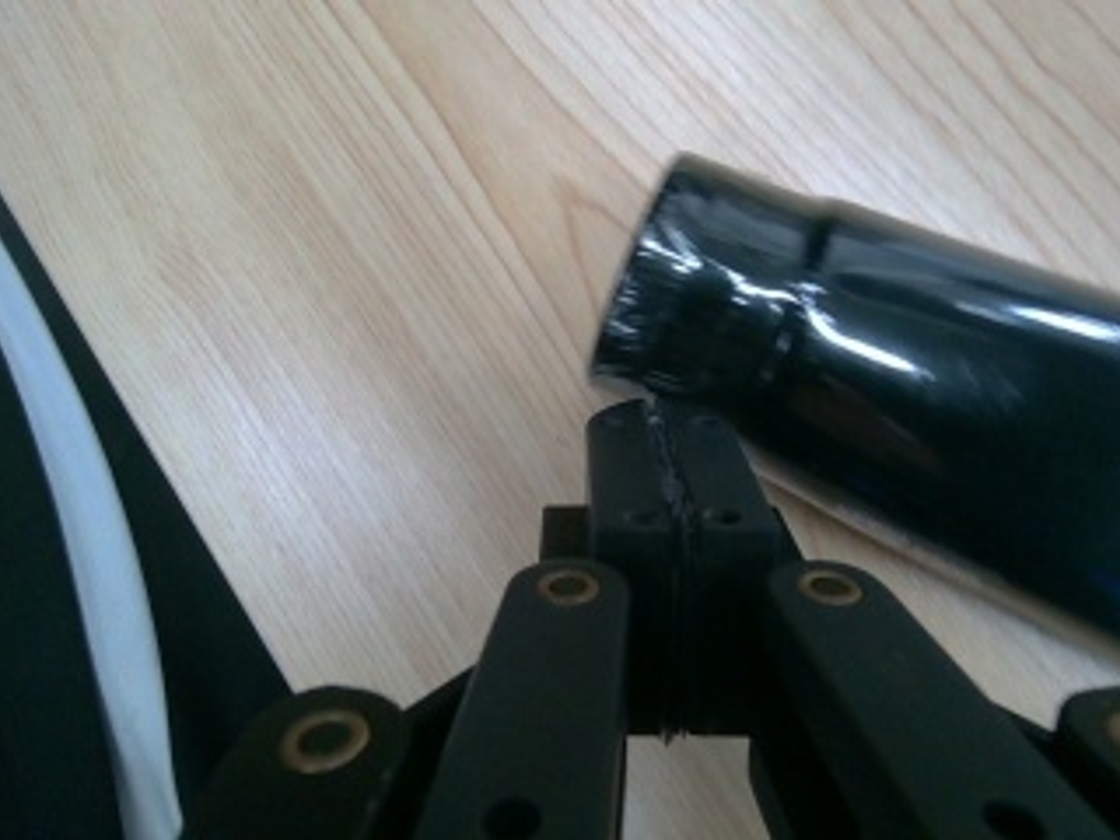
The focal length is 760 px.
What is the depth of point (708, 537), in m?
0.077
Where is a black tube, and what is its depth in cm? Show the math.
Pixel: (1079, 439)
Opposite edges: (954, 550), (1086, 287)
Size in pixels = √((1086 − 954)² + (550 − 287)²) = 294 px
Actual size ≈ 4.1 cm
Depth = focal length × actual size ÷ size in pixels = 760 × 4.1 ÷ 294 = 10.6 cm
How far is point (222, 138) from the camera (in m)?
0.158
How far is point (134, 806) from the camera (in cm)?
15.6
